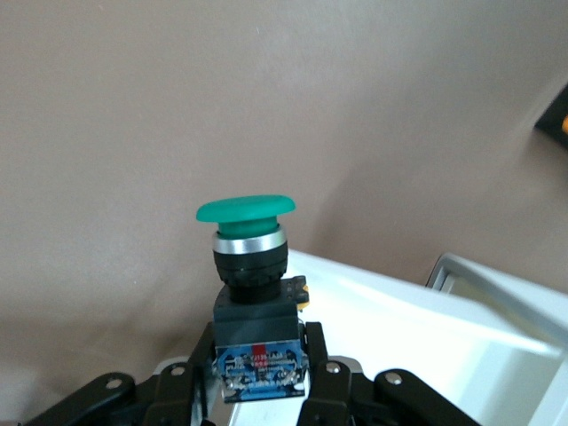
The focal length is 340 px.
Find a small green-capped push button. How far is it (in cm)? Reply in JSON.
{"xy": [243, 216], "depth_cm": 12.5}
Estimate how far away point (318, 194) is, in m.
0.314
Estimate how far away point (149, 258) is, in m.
0.322
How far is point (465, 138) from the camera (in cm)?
30.5
